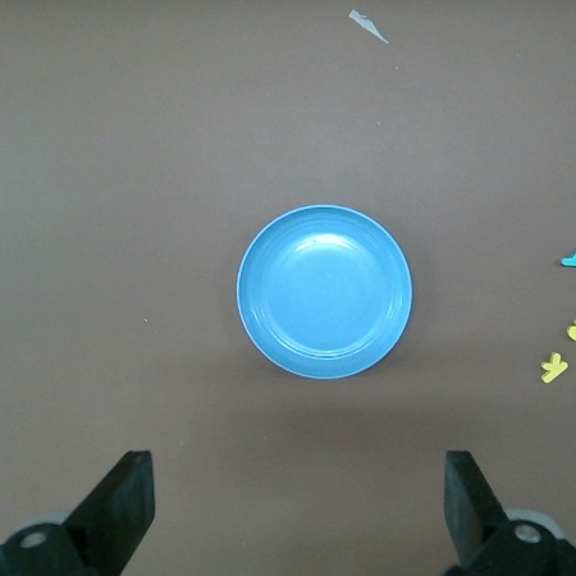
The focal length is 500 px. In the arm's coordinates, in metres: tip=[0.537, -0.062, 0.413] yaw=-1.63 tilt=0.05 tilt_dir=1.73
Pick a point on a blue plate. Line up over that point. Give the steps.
Blue plate: at (324, 291)
Going straight down, the gripper lands at: (341, 292)
Error right in the image ≈ -0.020 m
Error up in the image ≈ 0.002 m
Image right, in the arm's axes = (cos(yaw), sin(yaw)) = (cos(-1.63), sin(-1.63)) = (-0.059, -0.998)
Image up, in the arm's axes = (-sin(yaw), cos(yaw)) = (0.998, -0.059)
Move = error right · image right + error up · image up = -0.020 · (-0.059, -0.998) + 0.002 · (0.998, -0.059) = (0.003, 0.020) m
New position = tip + move = (0.537, -0.062) + (0.003, 0.020) = (0.540, -0.042) m
Distance to move = √(0.003² + 0.020²) = 0.02022 m
Lined up before moving (within 0.02 m)? 0.02022 ≥ 0.02, so no
